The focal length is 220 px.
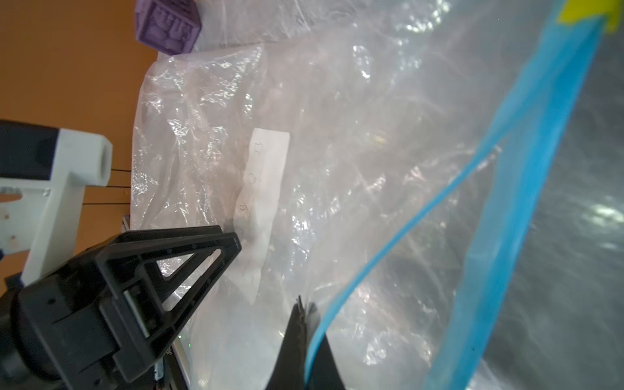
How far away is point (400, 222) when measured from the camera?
0.115 metres

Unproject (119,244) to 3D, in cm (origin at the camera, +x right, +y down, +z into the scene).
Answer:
(-10.8, 2.9, 12.7)

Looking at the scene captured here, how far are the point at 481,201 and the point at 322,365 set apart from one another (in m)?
0.089

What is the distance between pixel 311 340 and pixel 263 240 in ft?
0.379

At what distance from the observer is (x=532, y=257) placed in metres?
0.084

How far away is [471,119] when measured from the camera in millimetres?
98

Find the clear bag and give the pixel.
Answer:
(338, 168)

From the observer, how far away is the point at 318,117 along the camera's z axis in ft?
0.497

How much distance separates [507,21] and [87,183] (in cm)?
24.1

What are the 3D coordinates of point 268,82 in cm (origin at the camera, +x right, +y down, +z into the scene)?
(-3.1, -8.5, 18.6)

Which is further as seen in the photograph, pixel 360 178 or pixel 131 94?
pixel 131 94

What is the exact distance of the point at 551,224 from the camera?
3.21 inches

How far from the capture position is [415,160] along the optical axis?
11.2cm

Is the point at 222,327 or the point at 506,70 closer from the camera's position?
the point at 506,70

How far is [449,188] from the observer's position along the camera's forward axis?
10.0 centimetres

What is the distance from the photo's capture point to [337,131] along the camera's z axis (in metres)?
0.142

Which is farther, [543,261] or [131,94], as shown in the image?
[131,94]

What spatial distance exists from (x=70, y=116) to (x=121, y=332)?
44.6cm
